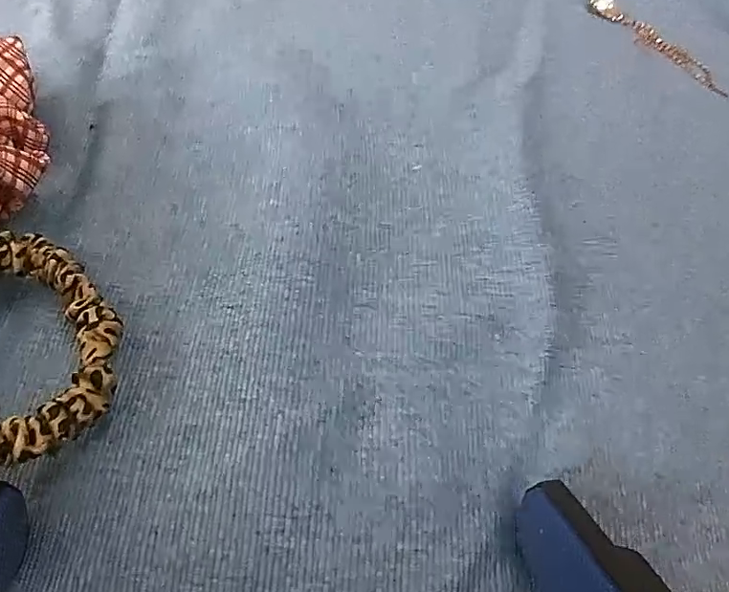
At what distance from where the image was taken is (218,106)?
7.20 inches

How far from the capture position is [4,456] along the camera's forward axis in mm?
93

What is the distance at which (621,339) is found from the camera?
0.144m

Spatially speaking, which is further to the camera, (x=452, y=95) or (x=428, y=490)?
(x=452, y=95)

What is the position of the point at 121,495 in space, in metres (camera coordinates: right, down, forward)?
(-0.047, 0.040, 0.105)

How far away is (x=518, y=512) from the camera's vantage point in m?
0.110

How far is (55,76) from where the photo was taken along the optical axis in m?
0.188

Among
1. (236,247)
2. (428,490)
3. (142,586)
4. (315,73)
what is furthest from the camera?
(315,73)

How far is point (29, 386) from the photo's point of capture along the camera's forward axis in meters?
0.115

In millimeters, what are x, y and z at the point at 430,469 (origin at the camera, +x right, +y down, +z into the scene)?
(14, 35, 118)

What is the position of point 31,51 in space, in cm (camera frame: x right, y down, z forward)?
(-13.3, -10.4, 19.9)

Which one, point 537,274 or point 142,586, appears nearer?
point 142,586

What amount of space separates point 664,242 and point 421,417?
0.104 m

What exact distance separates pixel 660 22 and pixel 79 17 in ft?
0.992

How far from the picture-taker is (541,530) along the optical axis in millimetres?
101

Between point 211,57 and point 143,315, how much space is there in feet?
0.381

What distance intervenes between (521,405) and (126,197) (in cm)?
11.8

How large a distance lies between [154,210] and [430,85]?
0.356 feet

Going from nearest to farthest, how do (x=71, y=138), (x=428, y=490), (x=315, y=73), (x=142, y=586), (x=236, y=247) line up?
(x=142, y=586)
(x=428, y=490)
(x=236, y=247)
(x=71, y=138)
(x=315, y=73)

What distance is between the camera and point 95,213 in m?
0.149

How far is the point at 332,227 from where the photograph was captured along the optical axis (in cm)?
15.5

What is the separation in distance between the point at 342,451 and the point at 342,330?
0.099ft

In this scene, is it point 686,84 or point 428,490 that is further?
point 686,84
